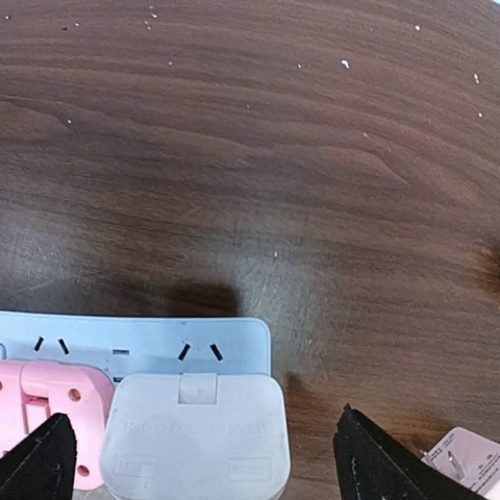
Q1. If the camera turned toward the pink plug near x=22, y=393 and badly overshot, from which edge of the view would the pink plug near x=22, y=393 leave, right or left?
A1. Right.

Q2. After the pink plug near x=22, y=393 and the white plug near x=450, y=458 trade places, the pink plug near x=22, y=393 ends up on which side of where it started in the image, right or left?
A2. Right.

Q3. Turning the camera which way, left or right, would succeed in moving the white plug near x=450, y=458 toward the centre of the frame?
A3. Right.

